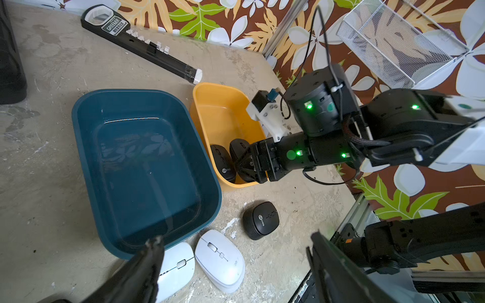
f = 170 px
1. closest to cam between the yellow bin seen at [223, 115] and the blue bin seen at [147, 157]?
The blue bin is closest.
